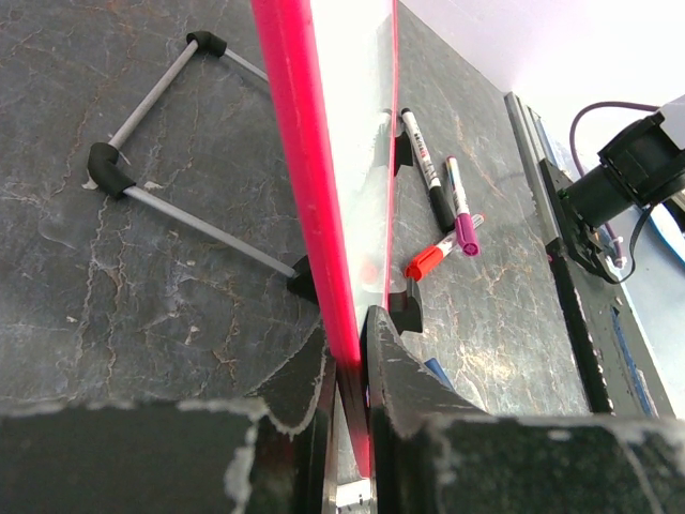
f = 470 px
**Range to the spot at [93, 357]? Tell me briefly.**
Maybe 6.3 inches.

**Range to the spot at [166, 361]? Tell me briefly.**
Maybe 6.8 inches.

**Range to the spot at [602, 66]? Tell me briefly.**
Maybe 29.3 inches.

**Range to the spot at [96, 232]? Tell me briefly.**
Maybe 7.3 inches.

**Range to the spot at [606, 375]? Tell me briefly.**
Maybe 15.2 inches.

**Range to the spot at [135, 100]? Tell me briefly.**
Maybe 9.4 inches.

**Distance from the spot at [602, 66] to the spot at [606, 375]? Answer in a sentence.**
That's roughly 23.0 inches.

